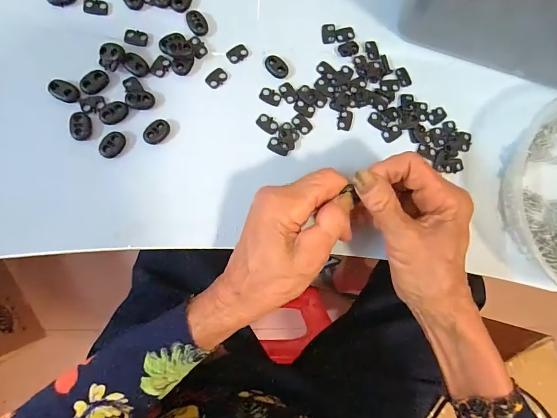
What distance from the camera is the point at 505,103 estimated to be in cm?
31.3

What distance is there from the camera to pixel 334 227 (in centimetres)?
22.9

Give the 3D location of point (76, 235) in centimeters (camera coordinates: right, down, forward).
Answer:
(-43.1, 5.7, 76.8)

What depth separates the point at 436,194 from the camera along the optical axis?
232mm

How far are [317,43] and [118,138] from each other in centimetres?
18.7

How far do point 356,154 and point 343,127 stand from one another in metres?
0.03

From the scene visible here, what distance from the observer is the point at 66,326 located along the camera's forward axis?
0.94 metres

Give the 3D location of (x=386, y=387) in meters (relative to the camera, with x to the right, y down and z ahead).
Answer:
(0.136, 0.224, 0.435)

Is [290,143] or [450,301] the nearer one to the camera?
[450,301]

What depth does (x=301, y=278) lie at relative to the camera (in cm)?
22.8

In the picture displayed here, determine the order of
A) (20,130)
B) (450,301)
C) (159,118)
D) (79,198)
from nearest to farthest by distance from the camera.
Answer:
(450,301), (159,118), (20,130), (79,198)

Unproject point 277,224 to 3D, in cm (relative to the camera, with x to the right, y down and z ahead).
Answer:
(0.0, 1.0, 22.4)

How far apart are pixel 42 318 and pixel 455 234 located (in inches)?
39.24

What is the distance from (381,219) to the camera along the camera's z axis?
0.23 m

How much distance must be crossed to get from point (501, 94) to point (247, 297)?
11.57 inches

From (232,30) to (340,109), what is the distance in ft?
0.38

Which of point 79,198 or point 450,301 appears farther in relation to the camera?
point 79,198

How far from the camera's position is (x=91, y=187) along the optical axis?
751mm

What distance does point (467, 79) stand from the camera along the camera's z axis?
1.033 feet

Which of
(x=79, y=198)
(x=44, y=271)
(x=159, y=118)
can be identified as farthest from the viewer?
(x=44, y=271)

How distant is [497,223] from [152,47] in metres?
0.33

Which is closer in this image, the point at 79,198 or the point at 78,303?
the point at 79,198

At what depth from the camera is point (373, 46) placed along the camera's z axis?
1.021ft
